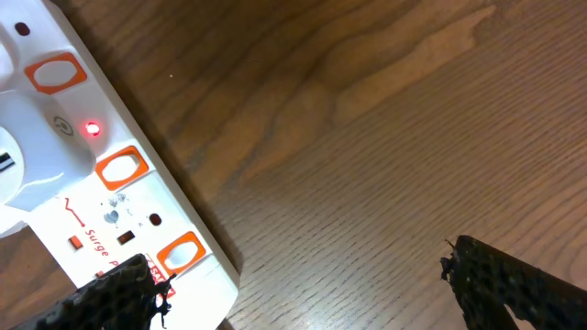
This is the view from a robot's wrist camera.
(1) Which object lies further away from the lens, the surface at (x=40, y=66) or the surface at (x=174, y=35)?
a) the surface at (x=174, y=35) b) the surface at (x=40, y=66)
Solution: a) the surface at (x=174, y=35)
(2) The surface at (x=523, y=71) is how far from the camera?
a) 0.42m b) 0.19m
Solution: b) 0.19m
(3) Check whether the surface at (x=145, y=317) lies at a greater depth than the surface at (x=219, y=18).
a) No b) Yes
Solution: a) No
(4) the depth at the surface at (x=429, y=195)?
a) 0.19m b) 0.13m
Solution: a) 0.19m
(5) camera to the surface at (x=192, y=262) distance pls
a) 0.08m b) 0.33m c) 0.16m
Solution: c) 0.16m
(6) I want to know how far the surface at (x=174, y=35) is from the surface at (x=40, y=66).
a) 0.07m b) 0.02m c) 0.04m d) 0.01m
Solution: a) 0.07m
